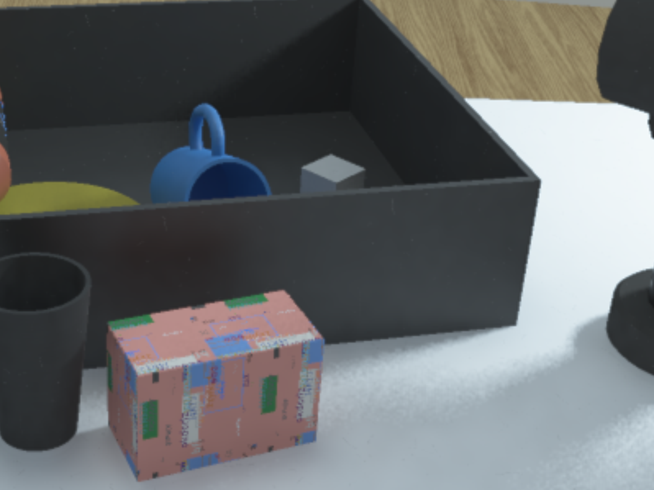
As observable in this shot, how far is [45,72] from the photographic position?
1171mm

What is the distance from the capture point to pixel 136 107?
121.4cm

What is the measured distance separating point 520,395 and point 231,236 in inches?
8.83

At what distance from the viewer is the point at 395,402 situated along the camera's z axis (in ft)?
2.83

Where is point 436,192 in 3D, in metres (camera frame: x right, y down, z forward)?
(0.074, -0.036, 0.881)

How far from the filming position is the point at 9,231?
0.80 metres

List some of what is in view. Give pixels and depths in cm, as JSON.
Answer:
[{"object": "cup", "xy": [33, 344], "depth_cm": 74.1}]

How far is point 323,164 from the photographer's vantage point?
1.08 meters

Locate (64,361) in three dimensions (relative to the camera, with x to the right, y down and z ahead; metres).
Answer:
(-0.156, 0.069, 0.760)

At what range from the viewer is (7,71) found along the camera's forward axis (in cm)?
116.0

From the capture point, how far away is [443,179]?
1.06 meters

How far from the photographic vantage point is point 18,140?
46.14 inches
